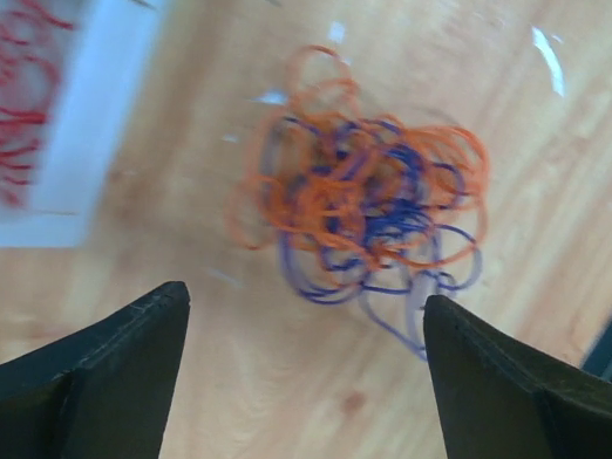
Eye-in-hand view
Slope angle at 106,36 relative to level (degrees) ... 41 deg
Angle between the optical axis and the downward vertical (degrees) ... 16 deg
